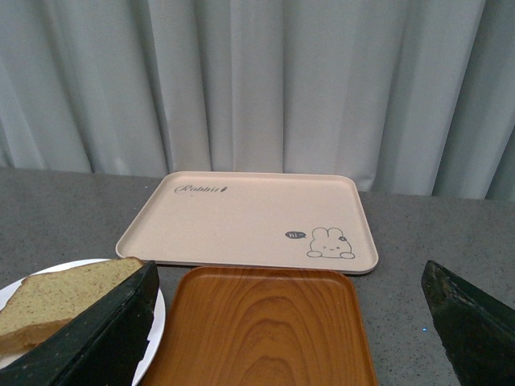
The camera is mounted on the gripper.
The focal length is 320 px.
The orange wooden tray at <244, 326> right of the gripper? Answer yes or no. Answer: No
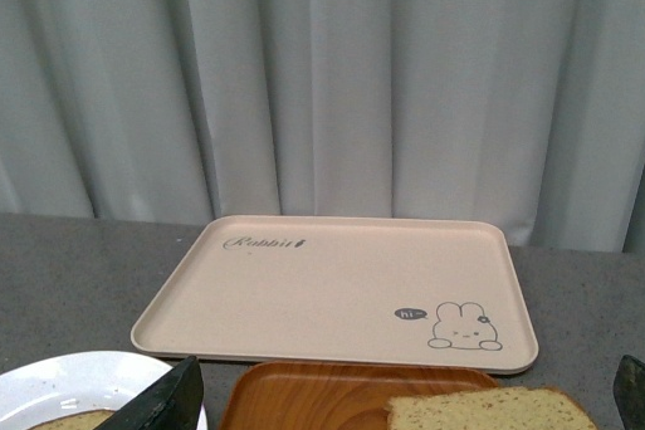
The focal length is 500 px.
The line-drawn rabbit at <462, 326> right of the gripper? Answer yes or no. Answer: Yes
